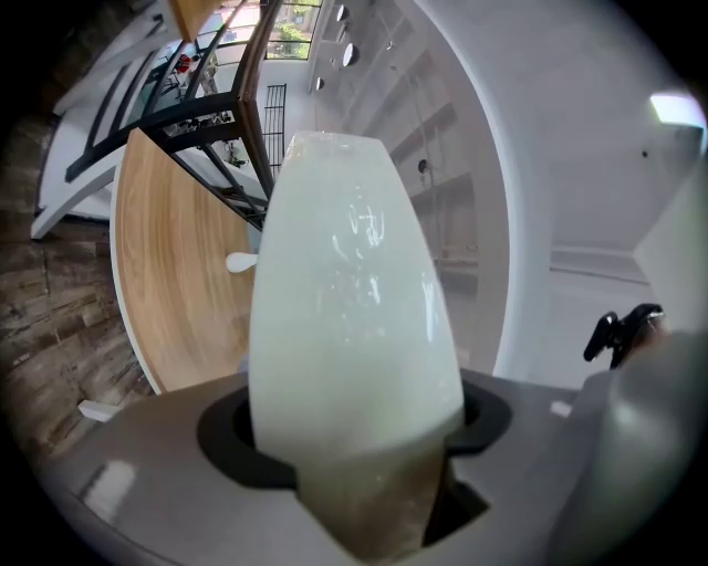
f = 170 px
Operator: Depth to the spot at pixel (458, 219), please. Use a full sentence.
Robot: From where the picture was taken, the spot at pixel (458, 219) is about 2.6 m away.
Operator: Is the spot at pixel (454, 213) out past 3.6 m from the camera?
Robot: No.
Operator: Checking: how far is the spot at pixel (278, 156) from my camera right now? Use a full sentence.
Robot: From the viewpoint of this photo, the spot at pixel (278, 156) is 5.3 m away.
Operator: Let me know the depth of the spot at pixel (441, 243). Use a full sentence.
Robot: The range from the camera to the spot at pixel (441, 243) is 3.0 m.
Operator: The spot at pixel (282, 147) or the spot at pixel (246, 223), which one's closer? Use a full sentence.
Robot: When the spot at pixel (246, 223) and the spot at pixel (282, 147) are compared by distance to the camera, the closer is the spot at pixel (246, 223).
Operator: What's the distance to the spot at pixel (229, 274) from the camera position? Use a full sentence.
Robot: The picture puts the spot at pixel (229, 274) at a depth of 0.8 m.
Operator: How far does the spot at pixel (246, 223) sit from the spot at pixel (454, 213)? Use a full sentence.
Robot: The direct distance between the spot at pixel (454, 213) and the spot at pixel (246, 223) works out to 3.1 m.
